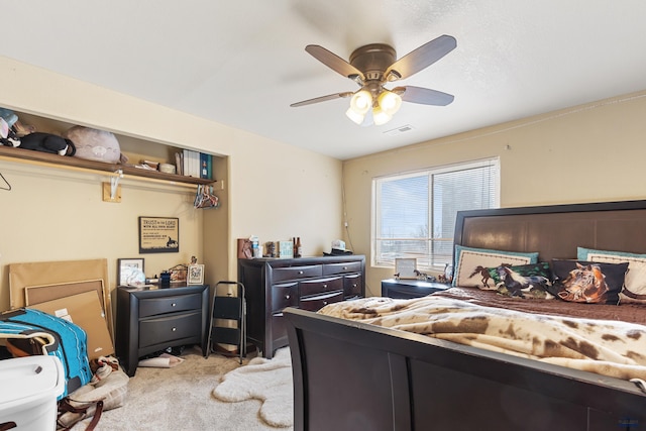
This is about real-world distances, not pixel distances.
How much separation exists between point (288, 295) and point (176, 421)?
1468 mm

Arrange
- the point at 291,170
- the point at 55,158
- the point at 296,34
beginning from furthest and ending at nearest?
1. the point at 291,170
2. the point at 55,158
3. the point at 296,34

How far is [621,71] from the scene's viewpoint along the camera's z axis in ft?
7.38

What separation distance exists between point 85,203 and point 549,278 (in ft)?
13.5

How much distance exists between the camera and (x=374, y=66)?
196 centimetres

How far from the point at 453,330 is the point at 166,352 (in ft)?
10.1

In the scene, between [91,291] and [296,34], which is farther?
[91,291]

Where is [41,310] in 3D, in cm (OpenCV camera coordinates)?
(-224, 75, 248)

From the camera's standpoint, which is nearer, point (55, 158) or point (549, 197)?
point (55, 158)

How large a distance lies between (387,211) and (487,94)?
2084 millimetres

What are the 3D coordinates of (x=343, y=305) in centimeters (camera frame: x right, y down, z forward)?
(9, 40, 139)

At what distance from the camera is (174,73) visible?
90.1 inches

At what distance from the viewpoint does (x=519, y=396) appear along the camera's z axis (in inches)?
32.8

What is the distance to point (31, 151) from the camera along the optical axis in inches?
92.1

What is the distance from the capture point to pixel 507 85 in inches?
96.7

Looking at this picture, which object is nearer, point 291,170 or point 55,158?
point 55,158

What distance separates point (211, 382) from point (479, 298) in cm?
225

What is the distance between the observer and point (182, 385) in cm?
253

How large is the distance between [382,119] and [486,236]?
6.31 ft

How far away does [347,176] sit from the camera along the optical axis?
4801 mm

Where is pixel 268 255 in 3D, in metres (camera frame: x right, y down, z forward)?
(-0.64, 0.48, 3.72)

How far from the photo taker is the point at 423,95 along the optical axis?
6.72 ft

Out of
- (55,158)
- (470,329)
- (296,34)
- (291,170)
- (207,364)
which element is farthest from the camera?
(291,170)
